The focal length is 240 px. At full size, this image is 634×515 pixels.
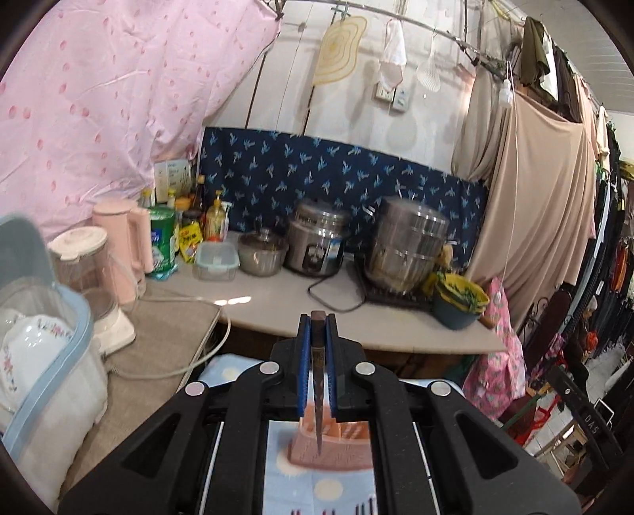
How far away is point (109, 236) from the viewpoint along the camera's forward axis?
0.394 meters

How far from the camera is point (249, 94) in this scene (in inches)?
38.62

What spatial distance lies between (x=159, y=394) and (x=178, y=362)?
0.089 meters

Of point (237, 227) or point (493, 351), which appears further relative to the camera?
point (237, 227)

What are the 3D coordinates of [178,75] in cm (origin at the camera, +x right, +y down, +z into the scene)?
(-49.8, -64.9, 58.3)

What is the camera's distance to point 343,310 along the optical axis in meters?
0.782

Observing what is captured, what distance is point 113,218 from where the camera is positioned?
1.305 feet

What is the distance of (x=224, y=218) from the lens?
3.153 ft

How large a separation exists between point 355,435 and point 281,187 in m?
1.003

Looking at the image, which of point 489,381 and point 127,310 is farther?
point 489,381

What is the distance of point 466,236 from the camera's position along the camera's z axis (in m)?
1.054

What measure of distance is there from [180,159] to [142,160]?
0.986 ft

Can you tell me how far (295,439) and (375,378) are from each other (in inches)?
13.07

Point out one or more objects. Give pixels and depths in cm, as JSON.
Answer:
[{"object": "pink kettle", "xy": [127, 242], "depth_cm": 44.4}]

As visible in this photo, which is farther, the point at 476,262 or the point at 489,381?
the point at 476,262

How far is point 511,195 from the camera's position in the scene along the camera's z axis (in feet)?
3.006

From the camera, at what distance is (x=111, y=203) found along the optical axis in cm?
43.1

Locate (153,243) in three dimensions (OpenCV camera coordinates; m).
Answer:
(-0.487, -0.041, 0.606)
